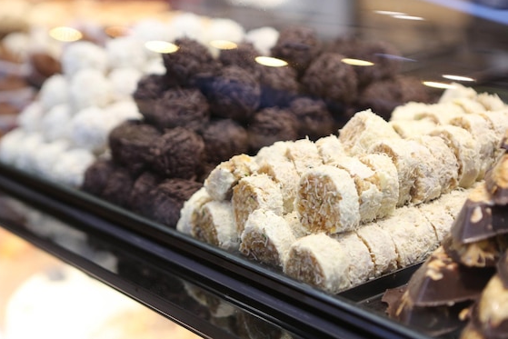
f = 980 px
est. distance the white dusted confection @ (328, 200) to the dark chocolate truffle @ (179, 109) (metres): 0.13
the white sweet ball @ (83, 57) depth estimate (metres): 0.61
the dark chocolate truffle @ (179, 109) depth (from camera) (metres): 0.49
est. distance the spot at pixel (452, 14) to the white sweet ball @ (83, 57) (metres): 0.24
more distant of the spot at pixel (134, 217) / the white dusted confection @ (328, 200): spot at pixel (134, 217)
